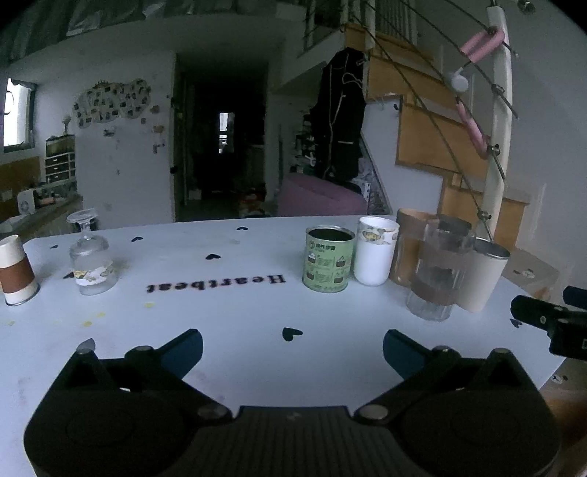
Could you check if point x=417, y=366 is closer to the camera than 0.056 m?
Answer: no
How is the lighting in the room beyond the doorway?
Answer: It is very dark, apart from a small bright window.
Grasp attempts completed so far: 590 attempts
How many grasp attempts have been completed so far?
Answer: So far, 590 grasp attempts have been completed.
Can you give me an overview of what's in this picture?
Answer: A black gripper reaches over a white table decorated with small dark hearts and some upside-down lettering. Several cups and containers stand on the table, including a green one, a white one and some clear ones. Behind it are a pale wall, a dark doorway and a wooden staircase.
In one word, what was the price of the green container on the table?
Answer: Unknown
Of point x=135, y=139 and point x=518, y=252, which sits deeper in the scene?
Answer: point x=135, y=139
From where this photo was taken, how far away is point x=256, y=149, in metres?
Answer: roughly 3.36 m
From where this photo was taken, how far away is the white table at x=228, y=305, in metres?
Answer: roughly 0.35 m
